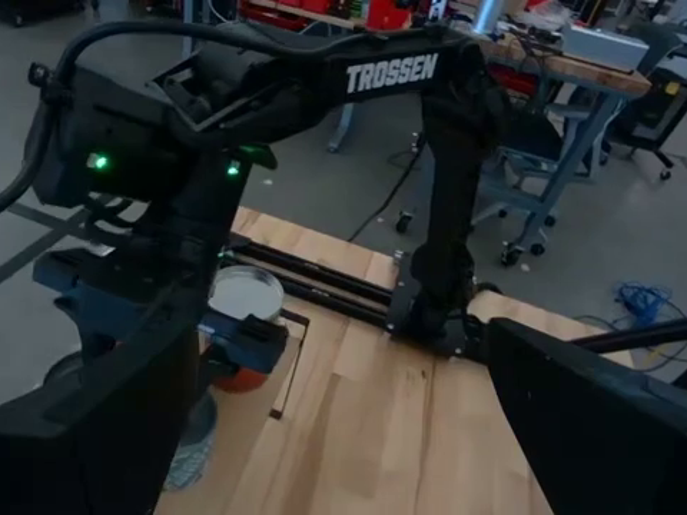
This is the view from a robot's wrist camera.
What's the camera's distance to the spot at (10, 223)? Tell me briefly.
Looks like 1.92 m.
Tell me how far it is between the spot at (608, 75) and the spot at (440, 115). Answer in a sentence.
That's roughly 1.83 m.
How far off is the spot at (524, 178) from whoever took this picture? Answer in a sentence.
The spot at (524, 178) sits about 2.64 m away.
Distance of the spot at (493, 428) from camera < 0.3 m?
No
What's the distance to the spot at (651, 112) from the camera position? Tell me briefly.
4.13 m.
